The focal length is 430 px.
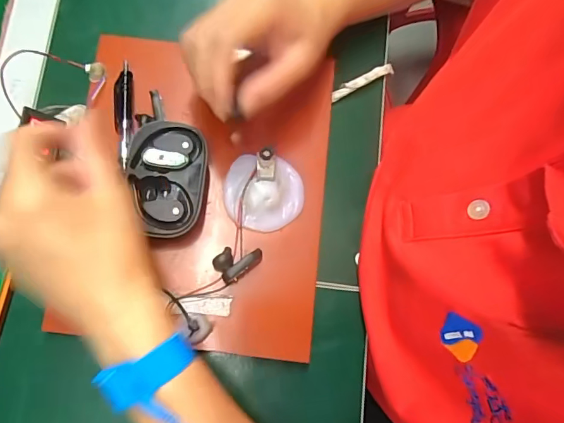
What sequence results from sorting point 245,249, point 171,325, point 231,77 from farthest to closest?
1. point 245,249
2. point 231,77
3. point 171,325

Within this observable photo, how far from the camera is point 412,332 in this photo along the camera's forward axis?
28.1 centimetres

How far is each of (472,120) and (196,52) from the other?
0.173 metres

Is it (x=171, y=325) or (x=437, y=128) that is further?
(x=437, y=128)

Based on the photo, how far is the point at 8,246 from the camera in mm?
212

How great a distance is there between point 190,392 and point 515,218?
211 mm

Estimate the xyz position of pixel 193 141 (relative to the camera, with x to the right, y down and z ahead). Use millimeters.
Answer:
(-68, -50, 327)

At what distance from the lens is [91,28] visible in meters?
0.386

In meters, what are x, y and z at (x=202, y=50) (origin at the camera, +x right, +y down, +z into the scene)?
(-0.051, -0.098, 0.279)

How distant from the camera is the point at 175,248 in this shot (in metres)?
0.327

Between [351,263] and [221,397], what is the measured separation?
0.154 m

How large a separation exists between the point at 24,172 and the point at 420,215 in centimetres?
24.0

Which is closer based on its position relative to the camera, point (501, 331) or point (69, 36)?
point (501, 331)

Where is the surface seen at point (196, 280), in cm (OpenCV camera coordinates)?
(-6.6, 5.4, 32.2)

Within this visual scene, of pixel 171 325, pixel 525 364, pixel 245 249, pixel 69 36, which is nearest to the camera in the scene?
pixel 525 364

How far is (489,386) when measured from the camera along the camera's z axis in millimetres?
229

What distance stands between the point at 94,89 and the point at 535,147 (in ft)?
1.034

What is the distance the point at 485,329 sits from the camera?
22.8cm

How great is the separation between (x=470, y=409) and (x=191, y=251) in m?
0.211

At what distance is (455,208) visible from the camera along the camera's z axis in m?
0.285

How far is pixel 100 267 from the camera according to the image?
8.56 inches

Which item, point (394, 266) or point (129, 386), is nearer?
point (129, 386)

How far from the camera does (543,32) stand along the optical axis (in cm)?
25.6
